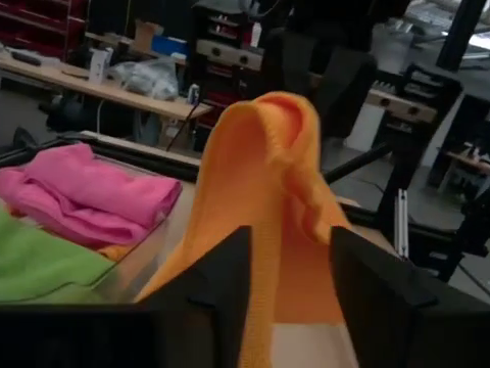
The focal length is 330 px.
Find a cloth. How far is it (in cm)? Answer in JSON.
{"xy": [102, 208], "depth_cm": 33.0}
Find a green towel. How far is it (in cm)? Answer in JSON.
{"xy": [6, 264], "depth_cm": 26.0}
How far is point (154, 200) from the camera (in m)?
0.343
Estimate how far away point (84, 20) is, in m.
4.203
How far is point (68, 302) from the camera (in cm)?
24.6
